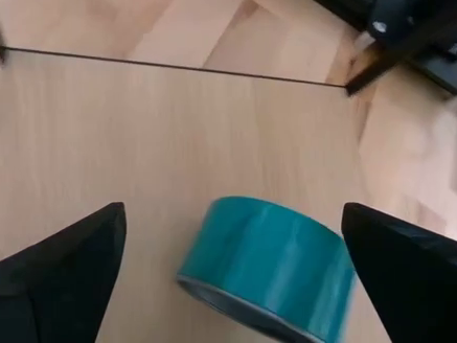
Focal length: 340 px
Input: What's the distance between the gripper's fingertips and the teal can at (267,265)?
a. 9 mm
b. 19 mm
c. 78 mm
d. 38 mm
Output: b
